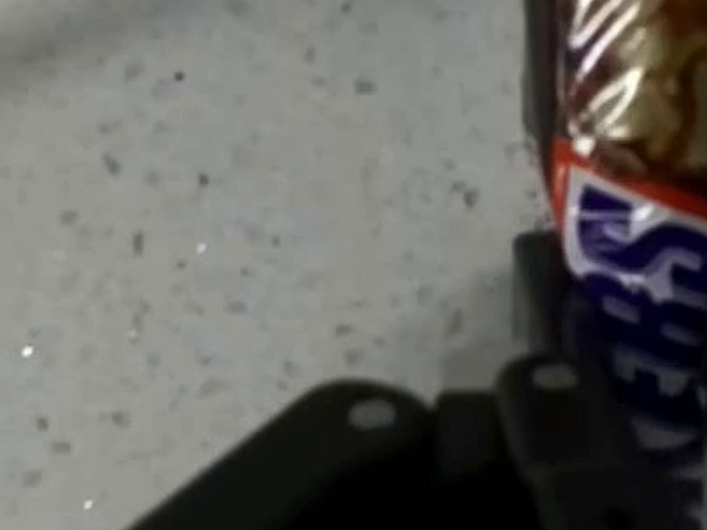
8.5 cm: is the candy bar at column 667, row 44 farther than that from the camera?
Yes.
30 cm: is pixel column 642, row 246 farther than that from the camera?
No.
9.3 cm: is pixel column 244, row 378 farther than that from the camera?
Yes.
